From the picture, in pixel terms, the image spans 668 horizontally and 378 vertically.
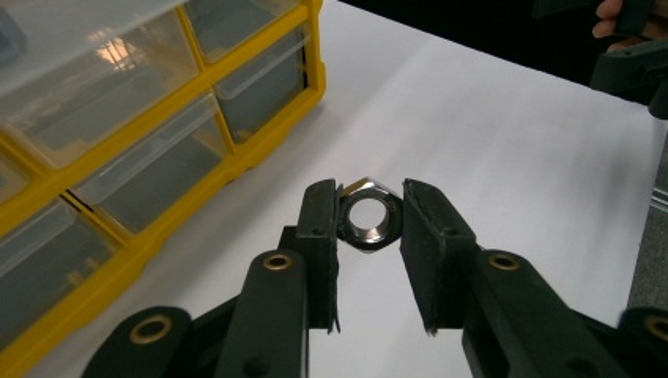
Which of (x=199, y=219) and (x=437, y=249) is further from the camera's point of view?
(x=199, y=219)

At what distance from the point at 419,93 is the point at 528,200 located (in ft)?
0.574

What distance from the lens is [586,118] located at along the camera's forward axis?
1.264ft

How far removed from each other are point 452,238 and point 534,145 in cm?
35.9

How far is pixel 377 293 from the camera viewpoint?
27.5cm

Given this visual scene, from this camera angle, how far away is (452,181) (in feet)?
1.108

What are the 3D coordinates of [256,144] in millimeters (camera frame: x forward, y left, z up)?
(336, 76, 43)

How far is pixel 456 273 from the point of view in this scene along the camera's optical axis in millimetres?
68

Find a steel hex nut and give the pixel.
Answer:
[371,221]

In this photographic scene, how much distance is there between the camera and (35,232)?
0.647ft

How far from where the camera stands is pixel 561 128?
378mm

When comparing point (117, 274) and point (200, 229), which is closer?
point (117, 274)

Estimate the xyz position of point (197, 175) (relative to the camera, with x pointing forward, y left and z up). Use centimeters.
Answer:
(30.5, 12.1, 1.1)

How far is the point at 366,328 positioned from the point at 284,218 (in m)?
0.120

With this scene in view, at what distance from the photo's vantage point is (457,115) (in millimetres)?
391

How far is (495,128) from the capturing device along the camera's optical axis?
0.379 meters

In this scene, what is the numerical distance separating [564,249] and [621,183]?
0.109 meters

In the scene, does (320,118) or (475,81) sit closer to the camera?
(320,118)
